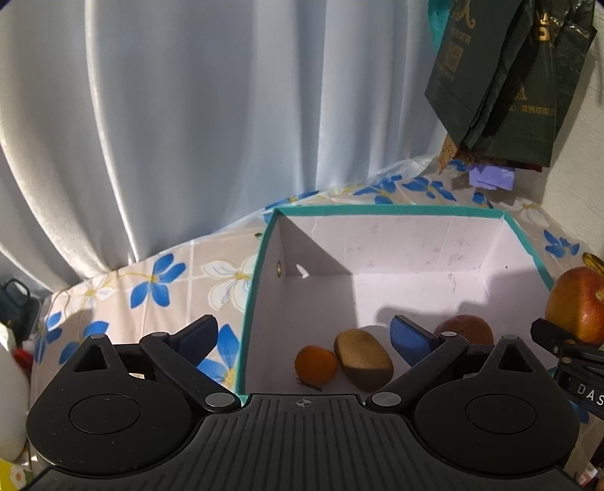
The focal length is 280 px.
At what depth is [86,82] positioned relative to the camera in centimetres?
21.8

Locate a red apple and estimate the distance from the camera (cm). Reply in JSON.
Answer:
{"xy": [466, 329], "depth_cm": 23.8}

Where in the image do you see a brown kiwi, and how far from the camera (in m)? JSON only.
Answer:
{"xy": [363, 359], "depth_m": 0.245}

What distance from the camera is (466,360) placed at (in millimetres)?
79

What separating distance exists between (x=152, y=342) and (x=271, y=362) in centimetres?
21.1

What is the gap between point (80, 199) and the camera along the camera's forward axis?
12.00 inches

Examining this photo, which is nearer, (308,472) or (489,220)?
(308,472)

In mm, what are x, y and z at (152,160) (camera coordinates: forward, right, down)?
(338, -207, -123)

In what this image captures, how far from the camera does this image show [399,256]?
0.346 metres

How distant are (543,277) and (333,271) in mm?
262

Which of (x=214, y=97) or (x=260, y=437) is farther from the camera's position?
(x=214, y=97)

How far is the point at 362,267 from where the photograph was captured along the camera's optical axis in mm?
363

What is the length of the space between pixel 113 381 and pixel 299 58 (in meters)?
0.438

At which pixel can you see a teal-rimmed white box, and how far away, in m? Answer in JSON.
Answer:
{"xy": [393, 210], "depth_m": 0.302}

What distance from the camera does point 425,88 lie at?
452mm

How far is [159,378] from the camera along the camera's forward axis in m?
0.072

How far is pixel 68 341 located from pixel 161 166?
304mm

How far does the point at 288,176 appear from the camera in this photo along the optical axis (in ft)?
1.603

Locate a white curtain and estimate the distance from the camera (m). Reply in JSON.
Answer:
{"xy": [189, 125], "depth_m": 0.344}

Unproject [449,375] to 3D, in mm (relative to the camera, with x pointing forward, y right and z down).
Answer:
(74, 46, 39)

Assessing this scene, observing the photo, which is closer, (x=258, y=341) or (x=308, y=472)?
(x=308, y=472)
